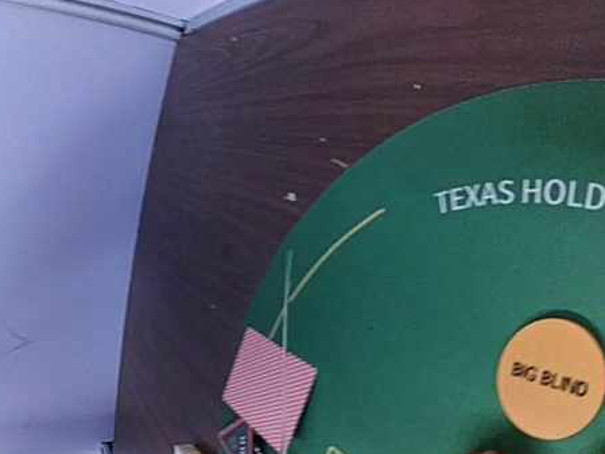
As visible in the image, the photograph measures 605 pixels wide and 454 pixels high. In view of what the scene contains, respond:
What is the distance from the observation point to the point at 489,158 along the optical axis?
0.647 ft

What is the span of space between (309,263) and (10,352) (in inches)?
22.49

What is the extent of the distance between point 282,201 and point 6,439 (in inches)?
26.44

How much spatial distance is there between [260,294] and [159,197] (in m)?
0.280

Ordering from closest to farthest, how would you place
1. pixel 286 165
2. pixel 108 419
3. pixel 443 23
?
pixel 443 23 → pixel 286 165 → pixel 108 419

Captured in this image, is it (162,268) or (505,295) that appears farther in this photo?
(162,268)

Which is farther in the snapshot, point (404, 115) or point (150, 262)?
point (150, 262)

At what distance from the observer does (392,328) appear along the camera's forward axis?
0.764 ft

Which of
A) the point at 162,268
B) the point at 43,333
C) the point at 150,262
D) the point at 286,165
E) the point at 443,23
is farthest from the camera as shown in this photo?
the point at 43,333

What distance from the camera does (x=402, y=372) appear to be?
0.222m

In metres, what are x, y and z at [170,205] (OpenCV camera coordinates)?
(-0.155, -0.026, 0.522)

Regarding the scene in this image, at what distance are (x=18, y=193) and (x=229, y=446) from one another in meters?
0.471

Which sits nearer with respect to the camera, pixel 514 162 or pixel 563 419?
pixel 563 419

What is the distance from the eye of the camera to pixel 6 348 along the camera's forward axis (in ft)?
1.925

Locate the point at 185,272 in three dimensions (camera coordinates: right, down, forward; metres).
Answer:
(-0.122, 0.047, 0.464)

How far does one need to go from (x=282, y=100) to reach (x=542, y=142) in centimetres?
21.9

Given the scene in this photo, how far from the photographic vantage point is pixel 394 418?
22.1 centimetres

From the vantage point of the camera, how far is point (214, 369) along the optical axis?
1.277 feet

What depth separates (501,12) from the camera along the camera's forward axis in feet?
0.647

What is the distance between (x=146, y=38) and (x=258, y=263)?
1.469 ft

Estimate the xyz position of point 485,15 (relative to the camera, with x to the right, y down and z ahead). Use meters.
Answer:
(0.095, -0.109, 0.206)

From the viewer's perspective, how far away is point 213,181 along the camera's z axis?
17.01 inches

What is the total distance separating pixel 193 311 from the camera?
0.439 metres
